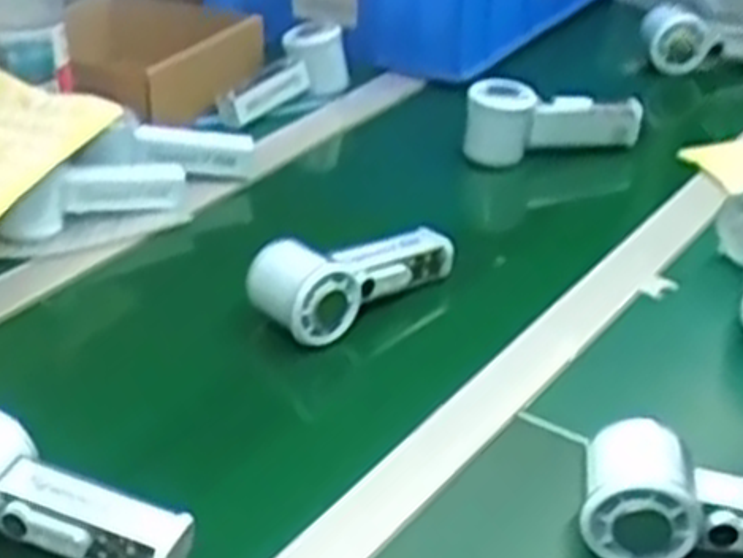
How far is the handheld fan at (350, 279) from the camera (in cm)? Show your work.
Endpoints: (246, 283), (452, 266)
Actual size ≈ 14.4 cm
Size in the image = sqrt((452 - 246)^2 + (283 - 266)^2) = 207 px
Focal length ≈ 1190 px
Depth = focal length * actual size / size in the image = 1190 * 14.4 / 207 = 82.8 cm
